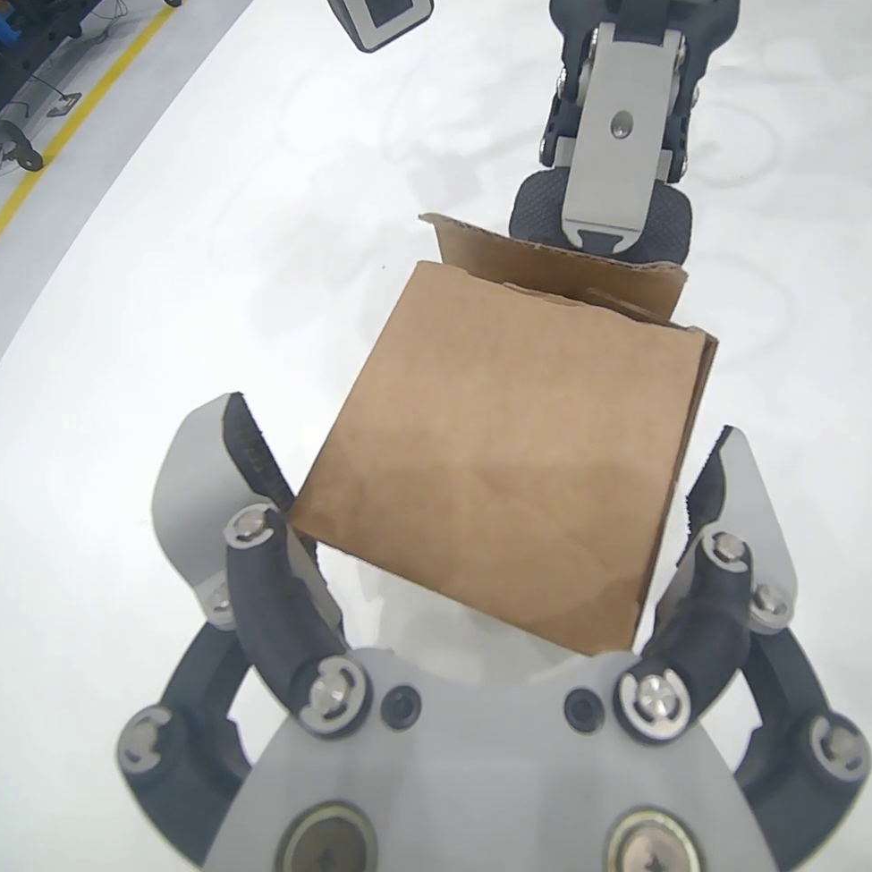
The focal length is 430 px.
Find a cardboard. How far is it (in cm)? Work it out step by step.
Position in the image: (502, 457)
Endpoints: (452, 598), (599, 259)
Apparent span = √((599 - 452)² + (598 - 259)²) = 369 px
True span ≈ 8.9 cm
Depth = focal length × true span / apparent span = 430 × 8.9 / 369 = 10.4 cm
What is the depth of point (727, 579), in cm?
7.7
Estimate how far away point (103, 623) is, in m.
0.164
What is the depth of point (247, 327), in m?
0.213
